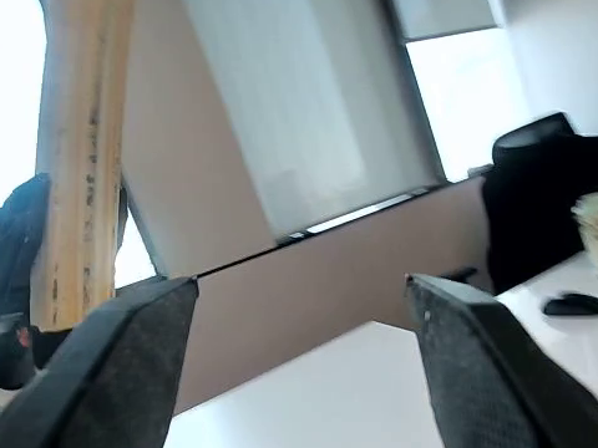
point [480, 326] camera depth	0.065 meters
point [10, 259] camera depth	0.216 meters
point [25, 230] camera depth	0.218 meters
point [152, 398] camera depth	0.074 meters
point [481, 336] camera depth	0.063 meters
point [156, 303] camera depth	0.078 meters
